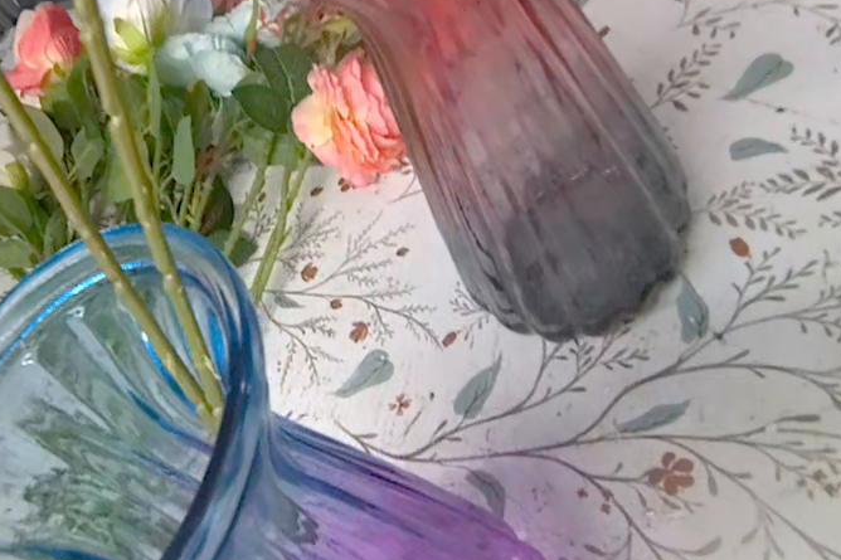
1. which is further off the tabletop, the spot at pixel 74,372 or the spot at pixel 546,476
spot at pixel 74,372
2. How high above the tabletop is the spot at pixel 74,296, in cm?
21.2
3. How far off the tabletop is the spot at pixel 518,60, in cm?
14.2
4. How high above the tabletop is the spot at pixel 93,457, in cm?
18.6
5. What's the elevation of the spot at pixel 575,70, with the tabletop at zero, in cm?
12.1
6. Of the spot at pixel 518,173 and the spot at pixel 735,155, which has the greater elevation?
spot at pixel 518,173
